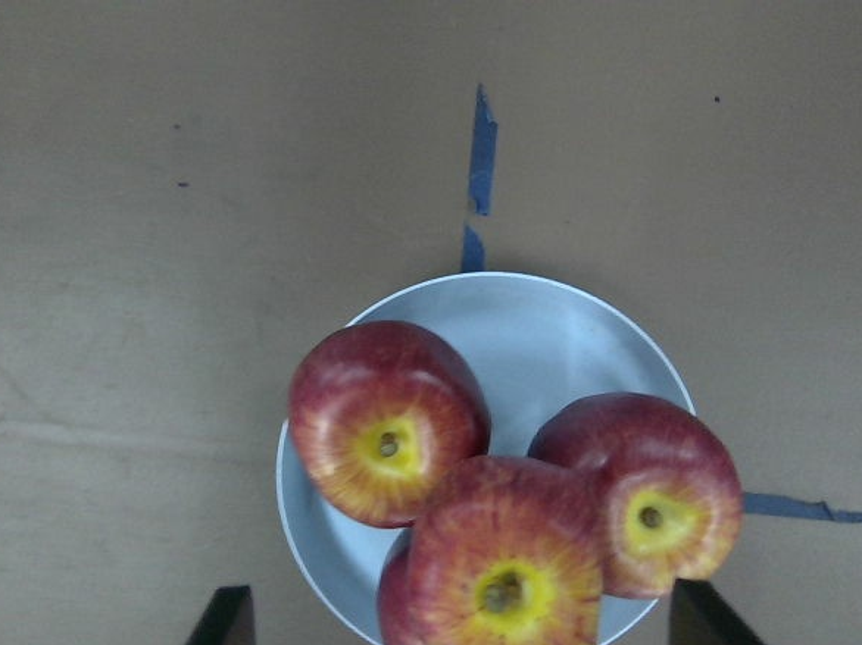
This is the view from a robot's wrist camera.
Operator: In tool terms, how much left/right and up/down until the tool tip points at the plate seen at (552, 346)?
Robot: 2.0 inches right, 1.9 inches up
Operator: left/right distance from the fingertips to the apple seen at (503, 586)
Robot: 0.6 inches right
